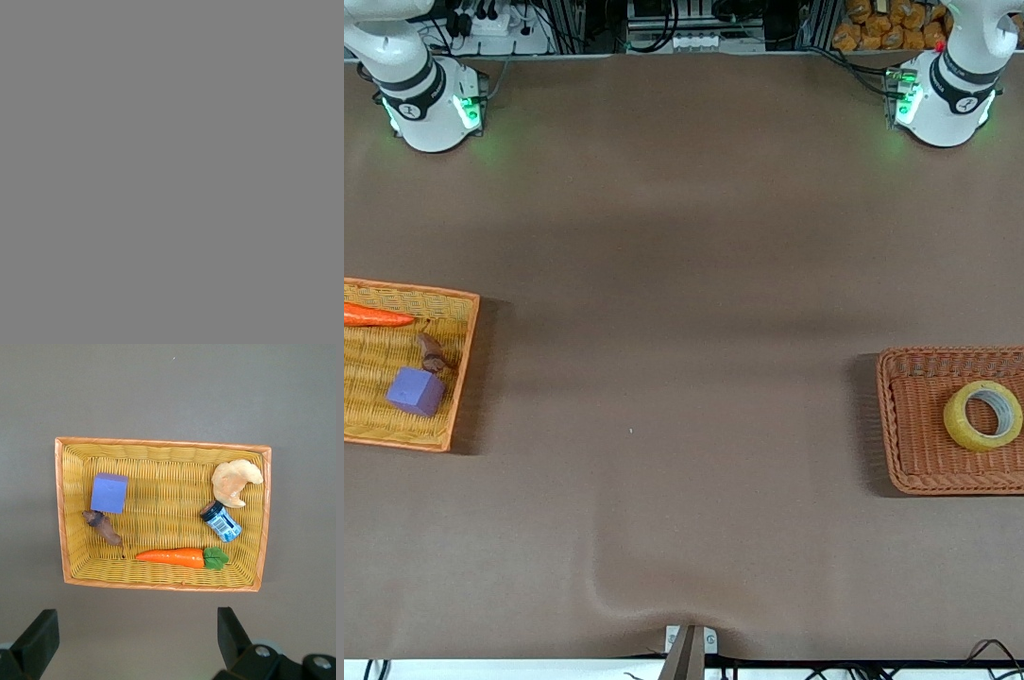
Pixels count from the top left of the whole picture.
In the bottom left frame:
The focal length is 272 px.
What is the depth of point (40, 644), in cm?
12.5
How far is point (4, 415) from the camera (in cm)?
54.5
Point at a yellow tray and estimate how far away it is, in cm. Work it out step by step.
Location: (162, 452)
Opposite edges: (57, 511), (269, 520)
Span in the image = √((269 − 57)² + (520 − 511)²) = 212 px
True span ≈ 39.9 cm
Distance = focal length × true span ÷ span in the image = 272 × 39.9 ÷ 212 = 51.2 cm
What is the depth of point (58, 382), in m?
0.533
